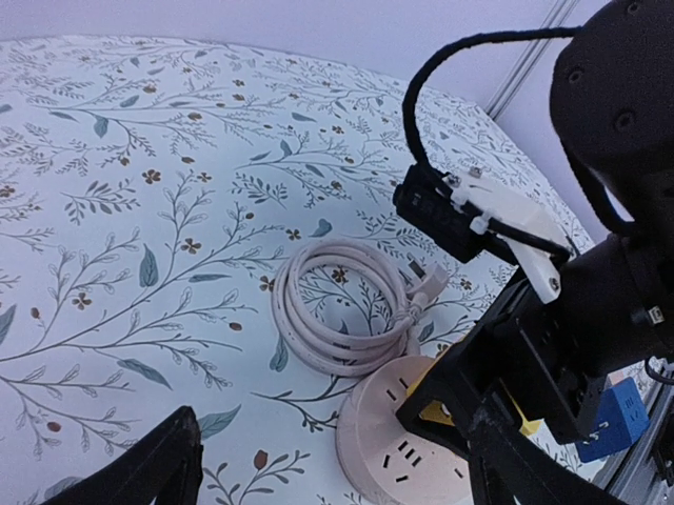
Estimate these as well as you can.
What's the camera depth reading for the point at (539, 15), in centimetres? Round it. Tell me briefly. Approximately 61cm.
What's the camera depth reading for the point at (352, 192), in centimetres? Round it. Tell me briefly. Approximately 35cm.
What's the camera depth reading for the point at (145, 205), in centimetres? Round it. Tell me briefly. Approximately 25cm.
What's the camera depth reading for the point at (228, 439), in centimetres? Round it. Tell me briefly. Approximately 17cm.
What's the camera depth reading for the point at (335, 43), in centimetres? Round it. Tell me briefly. Approximately 56cm.
